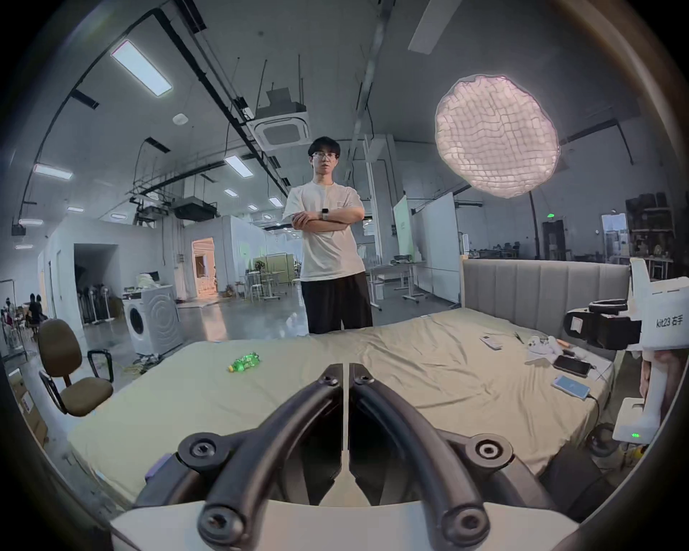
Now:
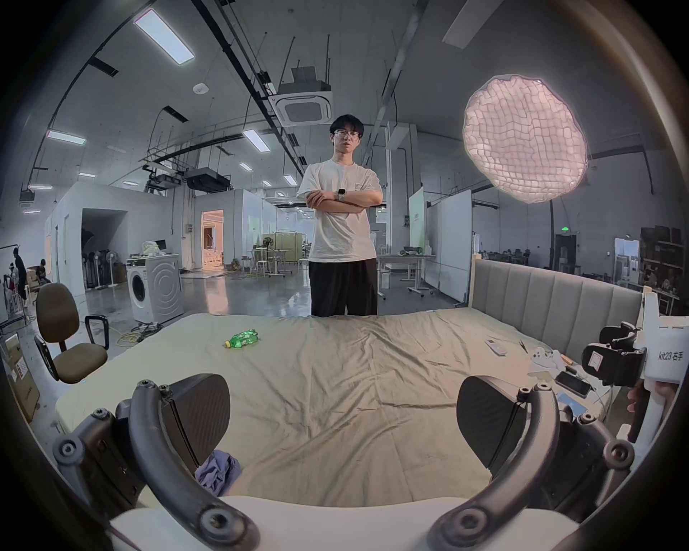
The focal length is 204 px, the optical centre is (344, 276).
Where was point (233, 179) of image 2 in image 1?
[219, 206]
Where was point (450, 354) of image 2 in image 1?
[447, 354]
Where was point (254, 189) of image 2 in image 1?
[241, 215]
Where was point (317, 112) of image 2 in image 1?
[295, 133]
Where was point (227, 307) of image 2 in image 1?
[225, 333]
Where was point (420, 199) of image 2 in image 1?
[404, 208]
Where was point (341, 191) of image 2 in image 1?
[325, 210]
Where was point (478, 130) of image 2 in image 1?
[449, 135]
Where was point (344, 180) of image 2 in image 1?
[326, 200]
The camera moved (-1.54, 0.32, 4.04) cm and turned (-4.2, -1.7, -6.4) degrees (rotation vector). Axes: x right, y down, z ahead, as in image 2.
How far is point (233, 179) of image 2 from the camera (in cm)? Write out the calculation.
Match in image 1: (219, 206)
Lens distortion: too large to triangulate
Depth ≈ 648.1 cm
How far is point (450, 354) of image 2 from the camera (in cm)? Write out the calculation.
Match in image 1: (447, 354)
Lens distortion: too large to triangulate
Depth ≈ 73.2 cm
